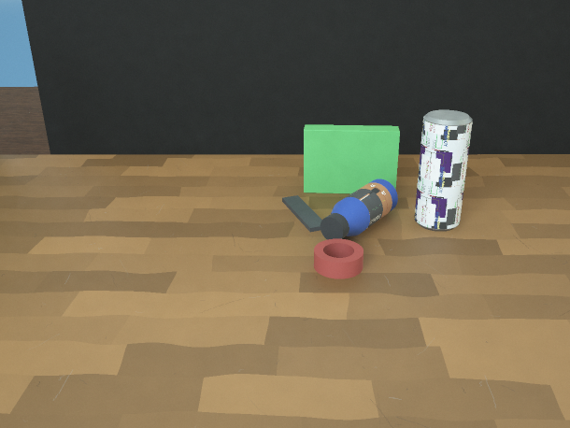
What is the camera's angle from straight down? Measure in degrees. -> Around 65 degrees.
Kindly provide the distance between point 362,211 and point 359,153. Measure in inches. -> Around 5.3 in.
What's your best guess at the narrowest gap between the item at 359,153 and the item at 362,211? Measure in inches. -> Around 1.7 in.
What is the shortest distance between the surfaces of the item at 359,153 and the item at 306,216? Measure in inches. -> Around 0.9 in.
